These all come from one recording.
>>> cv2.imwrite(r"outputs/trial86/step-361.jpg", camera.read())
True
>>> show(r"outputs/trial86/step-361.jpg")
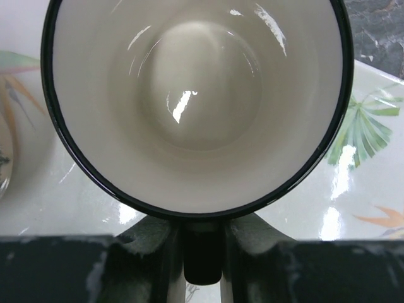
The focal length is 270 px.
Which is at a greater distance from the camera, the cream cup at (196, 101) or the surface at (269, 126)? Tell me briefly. The cream cup at (196, 101).
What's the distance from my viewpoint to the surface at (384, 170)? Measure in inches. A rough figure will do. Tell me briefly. Somewhere near 7 in.
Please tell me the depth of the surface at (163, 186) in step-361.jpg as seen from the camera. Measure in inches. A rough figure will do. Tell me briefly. 4 in from the camera.
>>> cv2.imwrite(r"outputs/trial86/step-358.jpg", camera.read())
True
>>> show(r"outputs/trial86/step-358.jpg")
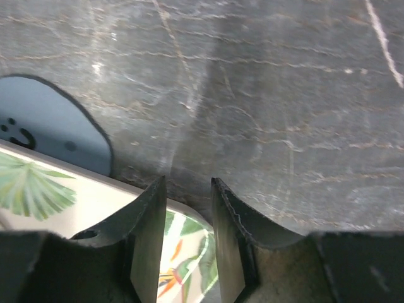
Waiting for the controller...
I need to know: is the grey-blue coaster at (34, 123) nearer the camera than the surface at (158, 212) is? No.
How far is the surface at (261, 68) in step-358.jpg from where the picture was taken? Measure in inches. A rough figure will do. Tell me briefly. Somewhere near 5 in.
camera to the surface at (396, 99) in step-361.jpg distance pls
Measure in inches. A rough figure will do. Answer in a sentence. It's 7 in away.
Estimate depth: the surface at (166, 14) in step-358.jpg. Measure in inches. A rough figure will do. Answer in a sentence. It's 5 in away.
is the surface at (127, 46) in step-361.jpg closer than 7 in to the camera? Yes.
